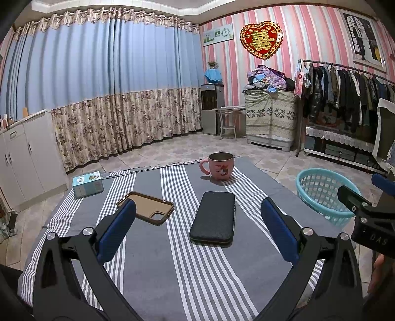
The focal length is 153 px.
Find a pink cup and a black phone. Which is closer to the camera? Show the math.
Pink cup: pixel (219, 168), depth ≈ 43.7 cm
Black phone: pixel (213, 219), depth ≈ 29.2 cm
Compare the depths: 29.2 < 43.7
Closer to the camera: black phone
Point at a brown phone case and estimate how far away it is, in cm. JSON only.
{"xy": [146, 207], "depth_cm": 35.0}
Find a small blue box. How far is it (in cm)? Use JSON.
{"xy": [87, 184], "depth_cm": 38.5}
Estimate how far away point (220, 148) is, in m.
2.25
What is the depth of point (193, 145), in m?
2.44
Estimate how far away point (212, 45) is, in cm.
265.1
